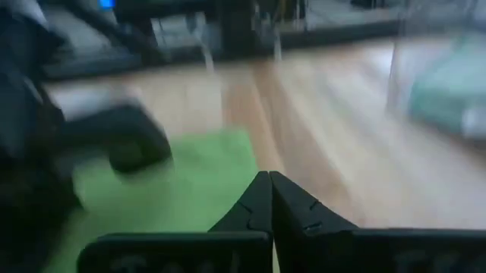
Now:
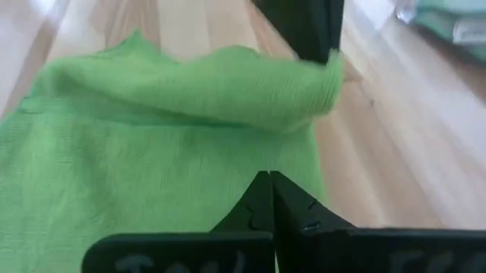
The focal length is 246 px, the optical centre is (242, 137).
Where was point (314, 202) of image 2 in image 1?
on the gripper
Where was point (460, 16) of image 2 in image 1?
[465, 102]
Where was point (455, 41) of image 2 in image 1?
[469, 131]
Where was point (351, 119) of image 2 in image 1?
hidden
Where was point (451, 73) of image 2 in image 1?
[477, 173]
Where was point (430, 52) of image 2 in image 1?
[441, 145]
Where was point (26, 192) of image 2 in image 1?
out of view
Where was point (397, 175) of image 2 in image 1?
out of view
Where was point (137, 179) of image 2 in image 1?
out of view
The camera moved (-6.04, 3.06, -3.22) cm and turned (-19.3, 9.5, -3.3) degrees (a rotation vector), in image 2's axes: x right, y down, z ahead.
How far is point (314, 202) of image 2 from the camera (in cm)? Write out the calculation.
Match in image 1: it moves with the camera, so can't triangulate
Depth ≈ 7.4 cm
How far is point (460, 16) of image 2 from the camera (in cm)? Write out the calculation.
Match in image 1: (465, 102)
Lens distortion: small
Corrected for the turn = (465, 102) rotated by (19.3, -9.5, 3.3) degrees = (420, 33)
Shift in x = 420 − 460 = -40 px
Pixels from centre = 420 − 242 = 178 px
Depth = (focal length × move right − pixels from centre × move ahead) ÷ shift = (246 × (-6.04) − 178 × (-3.22)) ÷ (-40) = (-1485.84 − (-573.16)) ÷ (-40) = -912.68 ÷ (-40) = 22.8 cm
